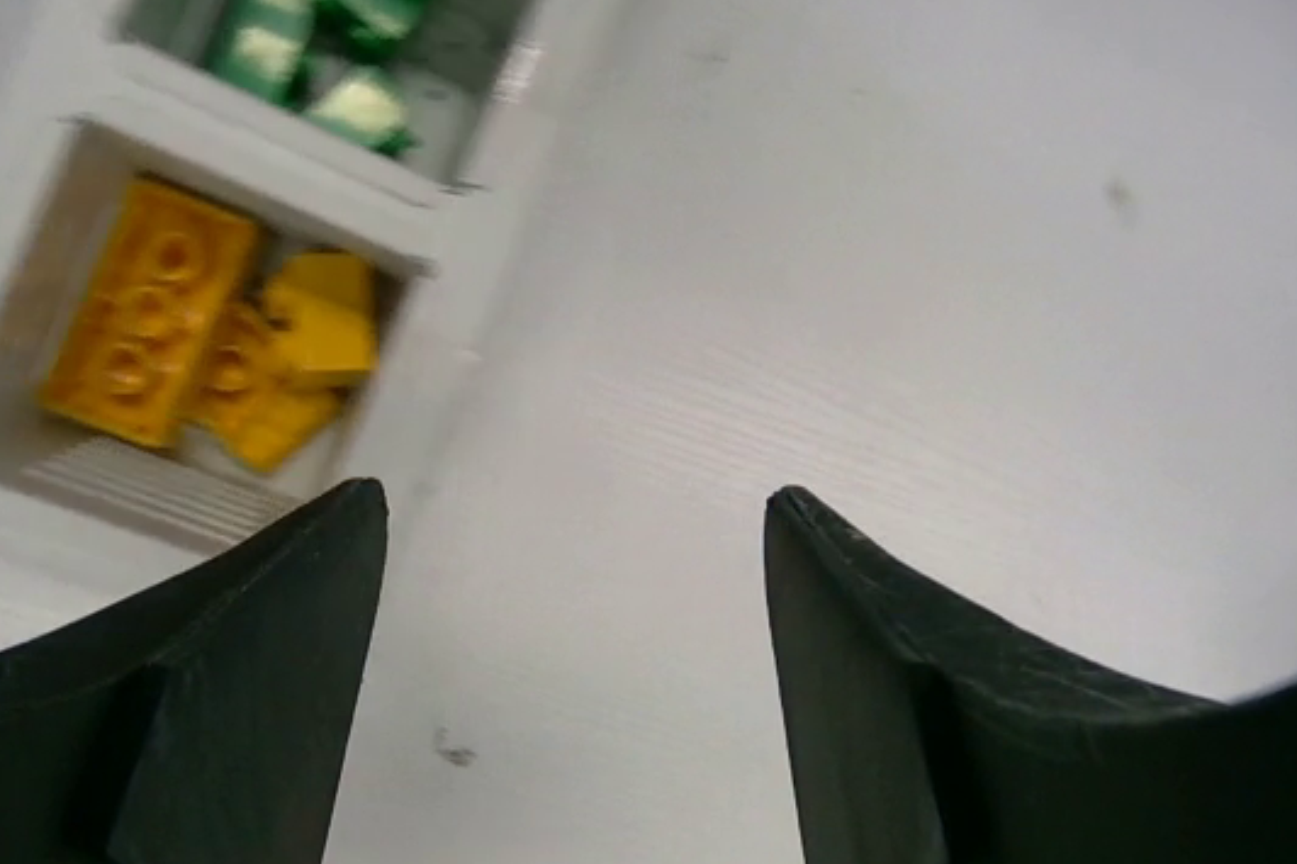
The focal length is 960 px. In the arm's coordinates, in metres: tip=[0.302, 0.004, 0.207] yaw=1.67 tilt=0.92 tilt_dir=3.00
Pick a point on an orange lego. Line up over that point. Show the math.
Orange lego: pixel (178, 256)
Spot straight below the gripper: (424, 443)
Offset right in the picture ≈ -0.072 m
Offset up in the picture ≈ 0.053 m
Picture right, in the arm's axes = (cos(yaw), sin(yaw)) = (cos(1.67), sin(1.67)) = (-0.099, 0.995)
Picture up, in the arm's axes = (-sin(yaw), cos(yaw)) = (-0.995, -0.099)
Move = offset right · picture right + offset up · picture up = -0.072 · (-0.099, 0.995) + 0.053 · (-0.995, -0.099) = (-0.046, -0.077) m
Target = tip + move = (0.302, 0.004) + (-0.046, -0.077) = (0.256, -0.073) m
Length of the move = √((-0.046)² + (-0.077)²) = 0.090 m
Lined up already (within 0.02 m)? 0.090 ≥ 0.02, so no
